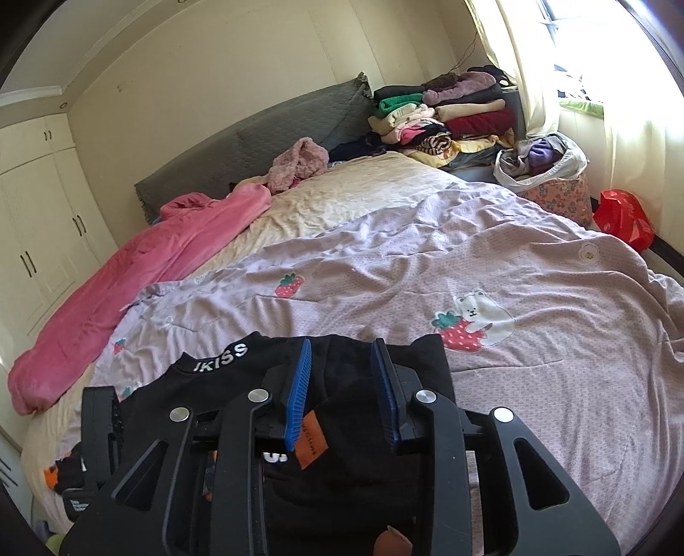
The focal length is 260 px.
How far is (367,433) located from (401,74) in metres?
2.476

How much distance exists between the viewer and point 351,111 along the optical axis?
165.2 cm

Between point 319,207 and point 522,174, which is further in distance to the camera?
point 522,174

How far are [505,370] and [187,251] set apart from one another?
38.45 inches

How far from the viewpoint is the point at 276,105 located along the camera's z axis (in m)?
1.730

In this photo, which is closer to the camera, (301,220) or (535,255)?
(535,255)

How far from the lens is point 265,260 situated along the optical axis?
0.589 m

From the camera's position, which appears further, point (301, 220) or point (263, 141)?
point (263, 141)

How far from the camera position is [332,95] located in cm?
162.9

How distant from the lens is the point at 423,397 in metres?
0.075

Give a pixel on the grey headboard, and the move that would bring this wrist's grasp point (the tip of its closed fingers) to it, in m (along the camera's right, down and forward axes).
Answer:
[278,128], offset (-0.462, -1.170, 1.566)

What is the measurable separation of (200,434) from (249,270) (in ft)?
1.737

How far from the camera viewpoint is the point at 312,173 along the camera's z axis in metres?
1.514

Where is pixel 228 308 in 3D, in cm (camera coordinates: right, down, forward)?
(-20.6, 5.1, 45.4)

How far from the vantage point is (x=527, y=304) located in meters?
0.242

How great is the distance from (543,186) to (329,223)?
1.068 meters

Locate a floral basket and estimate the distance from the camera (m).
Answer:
(556,193), 0.886 m

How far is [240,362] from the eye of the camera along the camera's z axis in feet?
1.054

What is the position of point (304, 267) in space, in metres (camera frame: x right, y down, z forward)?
(-0.066, -0.024, 0.476)

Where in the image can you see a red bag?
(624, 214)
